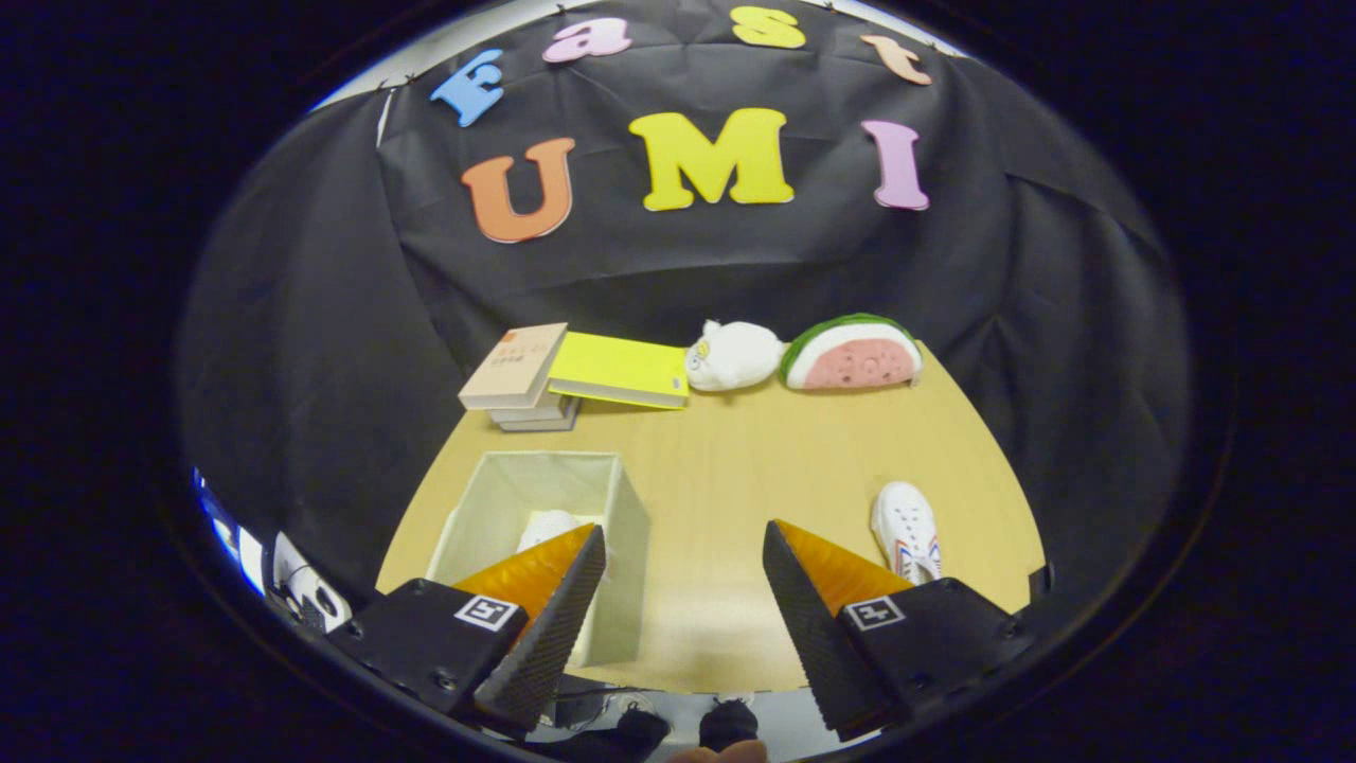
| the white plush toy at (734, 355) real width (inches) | 7.1 |
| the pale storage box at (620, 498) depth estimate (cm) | 33.0 |
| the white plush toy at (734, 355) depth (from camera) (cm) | 60.7 |
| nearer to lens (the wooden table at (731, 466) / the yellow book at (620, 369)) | wooden table |
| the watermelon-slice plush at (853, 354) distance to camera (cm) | 57.9 |
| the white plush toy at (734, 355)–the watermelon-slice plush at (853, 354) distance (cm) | 22.5 |
